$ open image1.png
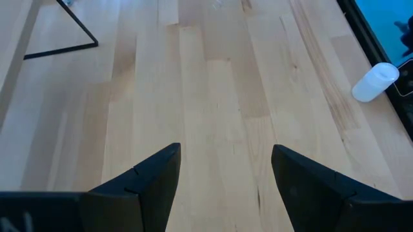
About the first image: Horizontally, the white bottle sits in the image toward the right.
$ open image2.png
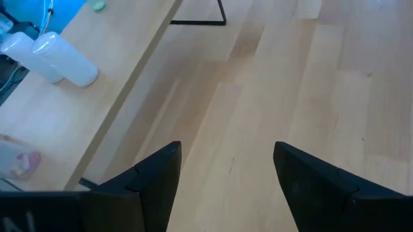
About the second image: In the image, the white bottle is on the left.
